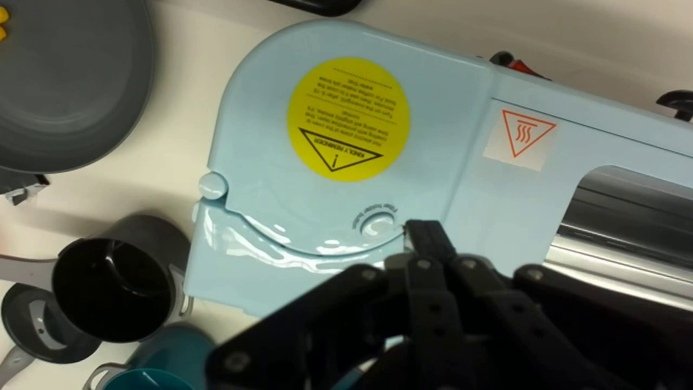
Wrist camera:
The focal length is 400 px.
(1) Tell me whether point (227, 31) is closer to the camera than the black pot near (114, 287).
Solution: yes
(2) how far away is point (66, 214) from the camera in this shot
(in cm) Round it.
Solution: 45 centimeters
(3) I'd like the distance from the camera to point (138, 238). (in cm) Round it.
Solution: 39 centimeters
